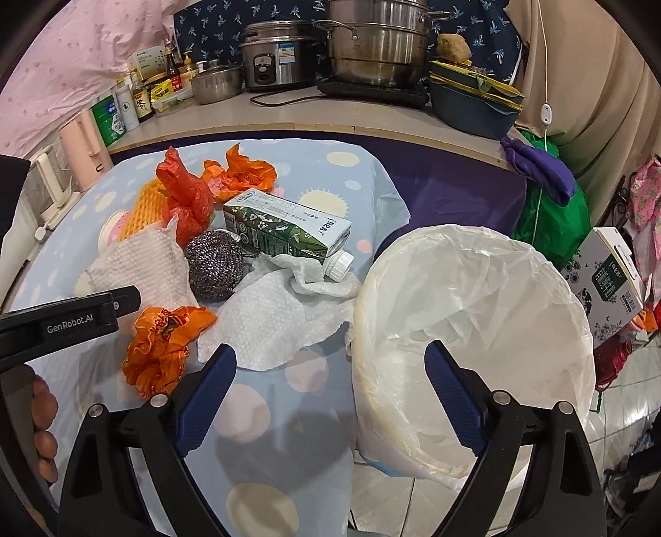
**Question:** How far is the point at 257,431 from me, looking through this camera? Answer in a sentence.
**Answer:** From the lens, the point at 257,431 is about 15.7 cm away.

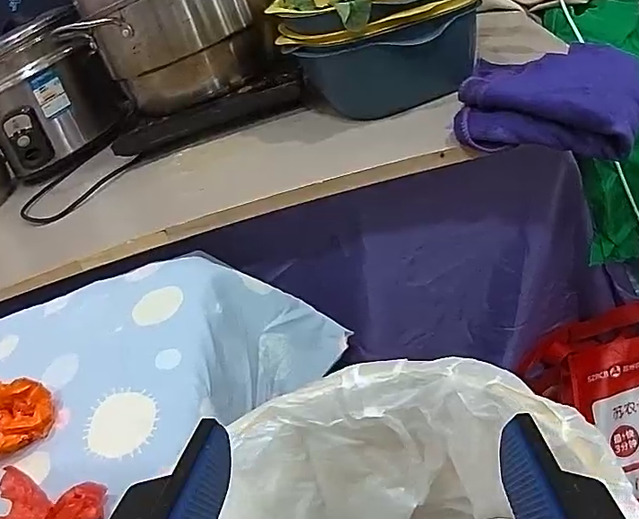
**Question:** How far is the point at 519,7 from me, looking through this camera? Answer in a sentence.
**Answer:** From the lens, the point at 519,7 is about 80.9 cm away.

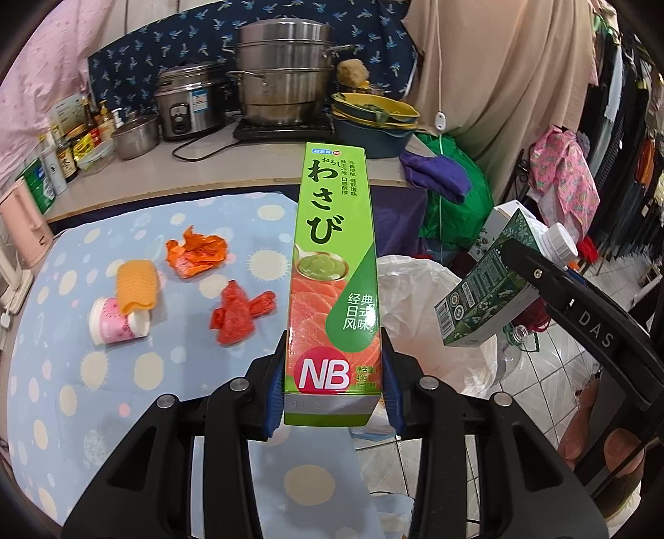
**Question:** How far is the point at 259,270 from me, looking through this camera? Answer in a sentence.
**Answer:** From the lens, the point at 259,270 is about 38.5 cm away.

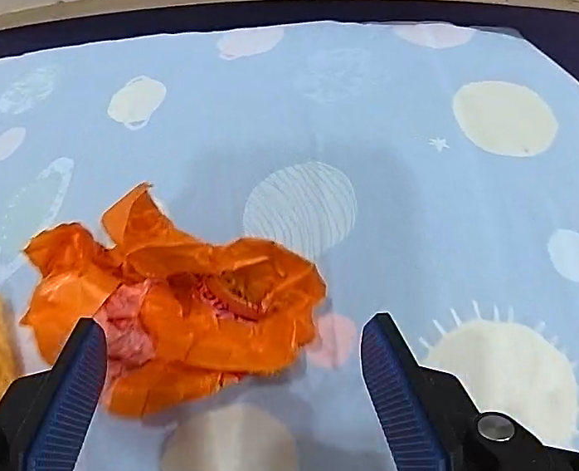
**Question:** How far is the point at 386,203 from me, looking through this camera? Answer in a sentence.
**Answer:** From the lens, the point at 386,203 is about 20.9 cm away.

